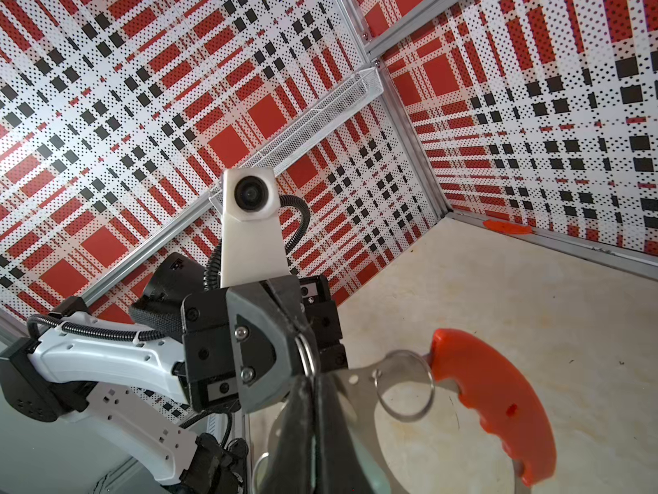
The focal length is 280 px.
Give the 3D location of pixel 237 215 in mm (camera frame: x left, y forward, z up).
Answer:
(59, 173, 19)

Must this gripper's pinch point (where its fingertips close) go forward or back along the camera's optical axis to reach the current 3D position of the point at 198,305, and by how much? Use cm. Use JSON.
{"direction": "forward", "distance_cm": 6.7}

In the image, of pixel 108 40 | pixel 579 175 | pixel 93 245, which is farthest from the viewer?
pixel 93 245

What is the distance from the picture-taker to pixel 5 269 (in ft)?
1.87

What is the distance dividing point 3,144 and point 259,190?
714 mm

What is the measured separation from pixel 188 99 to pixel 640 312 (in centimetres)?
85.7

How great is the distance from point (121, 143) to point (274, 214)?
0.61 meters

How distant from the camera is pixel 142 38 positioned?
1.765ft

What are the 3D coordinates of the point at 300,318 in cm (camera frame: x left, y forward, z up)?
(1.3, 12.4, -3.0)

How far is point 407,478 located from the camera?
406 mm

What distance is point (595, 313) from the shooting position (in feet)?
1.42

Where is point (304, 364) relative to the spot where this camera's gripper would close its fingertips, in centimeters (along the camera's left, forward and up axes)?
(0.2, 0.9, 0.8)

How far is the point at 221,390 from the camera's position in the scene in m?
0.17

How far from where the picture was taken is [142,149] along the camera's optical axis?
1.939ft

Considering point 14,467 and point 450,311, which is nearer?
point 450,311

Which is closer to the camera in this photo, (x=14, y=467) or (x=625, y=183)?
(x=625, y=183)

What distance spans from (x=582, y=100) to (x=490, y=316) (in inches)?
13.24

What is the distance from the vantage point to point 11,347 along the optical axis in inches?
11.64

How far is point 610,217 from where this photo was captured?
1.636ft

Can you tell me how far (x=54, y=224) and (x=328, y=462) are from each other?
2.642 ft

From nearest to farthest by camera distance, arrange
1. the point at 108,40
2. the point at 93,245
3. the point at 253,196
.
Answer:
the point at 253,196 → the point at 108,40 → the point at 93,245

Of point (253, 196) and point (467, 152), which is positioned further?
point (467, 152)

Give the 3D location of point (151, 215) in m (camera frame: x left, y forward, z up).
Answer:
(0.425, 0.633, 0.070)

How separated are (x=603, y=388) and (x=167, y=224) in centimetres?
80.5

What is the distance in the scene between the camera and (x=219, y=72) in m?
0.60

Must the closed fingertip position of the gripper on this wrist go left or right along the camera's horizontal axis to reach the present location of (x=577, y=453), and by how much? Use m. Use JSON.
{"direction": "right", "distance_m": 0.290}

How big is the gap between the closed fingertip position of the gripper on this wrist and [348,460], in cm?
3.5
